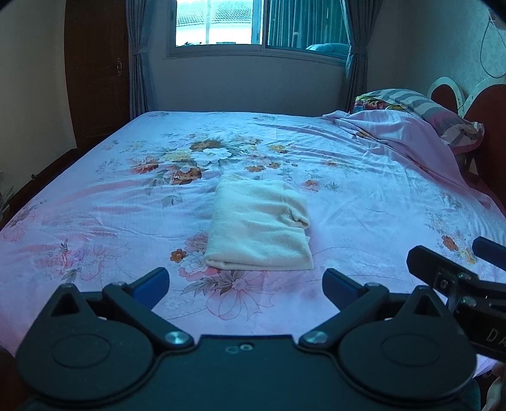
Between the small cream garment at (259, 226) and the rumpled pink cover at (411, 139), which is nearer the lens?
small cream garment
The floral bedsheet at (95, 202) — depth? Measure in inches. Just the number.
21.3
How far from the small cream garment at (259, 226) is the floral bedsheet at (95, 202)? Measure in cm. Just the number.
44.9
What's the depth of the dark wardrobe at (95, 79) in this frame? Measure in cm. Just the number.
174.5
